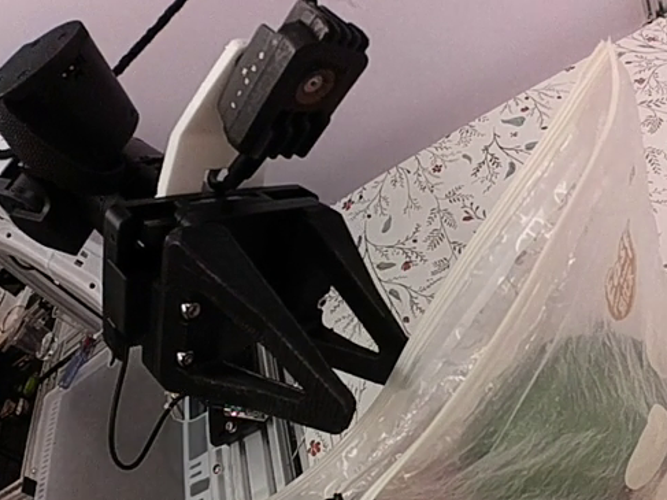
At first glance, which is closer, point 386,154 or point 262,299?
point 262,299

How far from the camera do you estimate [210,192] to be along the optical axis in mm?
178

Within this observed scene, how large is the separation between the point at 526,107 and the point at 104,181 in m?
0.50

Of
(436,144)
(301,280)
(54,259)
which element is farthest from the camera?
(436,144)

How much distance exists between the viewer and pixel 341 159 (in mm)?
629

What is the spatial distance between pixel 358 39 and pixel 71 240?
19.3 cm

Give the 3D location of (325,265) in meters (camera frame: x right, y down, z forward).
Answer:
(-0.003, 0.006, 0.184)

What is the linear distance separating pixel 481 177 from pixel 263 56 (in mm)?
404

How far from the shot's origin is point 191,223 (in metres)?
0.15

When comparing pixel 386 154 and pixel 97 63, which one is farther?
pixel 386 154

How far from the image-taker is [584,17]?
1.825ft

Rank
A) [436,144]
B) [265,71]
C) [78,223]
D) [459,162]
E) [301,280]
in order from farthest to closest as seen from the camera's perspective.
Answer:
[436,144] → [459,162] → [78,223] → [301,280] → [265,71]

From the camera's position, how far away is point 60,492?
54.4 centimetres

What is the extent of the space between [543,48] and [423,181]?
28.2 cm

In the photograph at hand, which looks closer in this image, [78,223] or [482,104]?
[78,223]

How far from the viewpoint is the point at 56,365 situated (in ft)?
2.67

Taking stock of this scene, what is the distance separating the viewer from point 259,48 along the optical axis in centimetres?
13.6

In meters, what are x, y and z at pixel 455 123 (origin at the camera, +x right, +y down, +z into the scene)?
(0.170, -0.178, 0.627)

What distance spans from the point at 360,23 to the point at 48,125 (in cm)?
44.6

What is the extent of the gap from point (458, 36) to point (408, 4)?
0.08 meters

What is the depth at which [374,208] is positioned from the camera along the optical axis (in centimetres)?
56.0

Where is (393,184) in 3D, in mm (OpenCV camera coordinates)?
(74, -81, 572)

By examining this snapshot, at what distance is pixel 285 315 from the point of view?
142 millimetres
